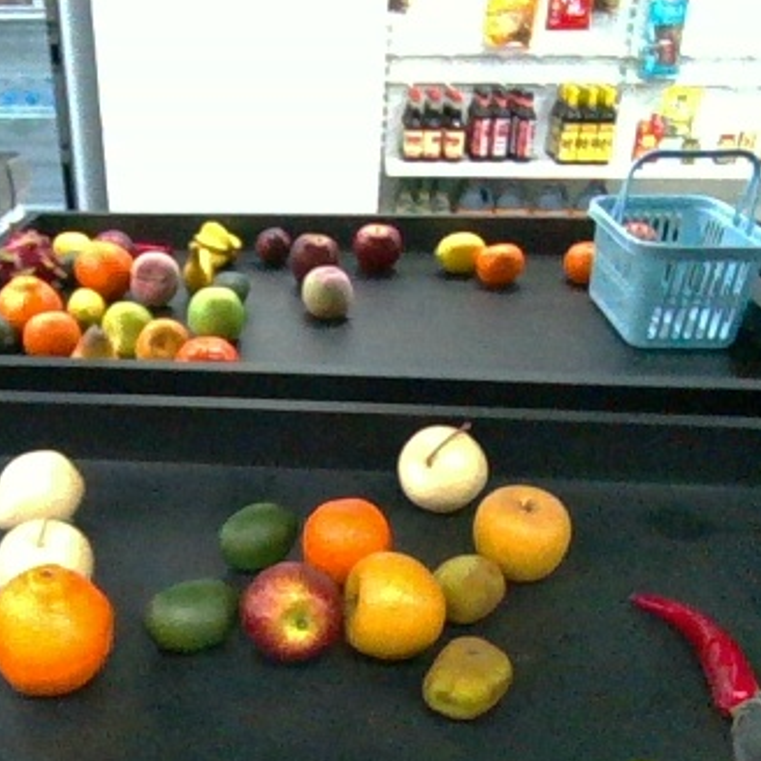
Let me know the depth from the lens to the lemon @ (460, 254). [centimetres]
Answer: It's roughly 184.0 cm from the lens.
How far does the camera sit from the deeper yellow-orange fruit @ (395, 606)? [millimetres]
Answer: Looks like 748 mm.
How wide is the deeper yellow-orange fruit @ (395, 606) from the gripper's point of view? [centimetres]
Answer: 8.4 cm or so.
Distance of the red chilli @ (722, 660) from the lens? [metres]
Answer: Maybe 0.746 m.
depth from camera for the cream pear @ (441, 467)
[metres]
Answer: I'd estimate 0.982 m.
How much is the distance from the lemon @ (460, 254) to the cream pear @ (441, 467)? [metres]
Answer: Roughly 1.002 m in a straight line.
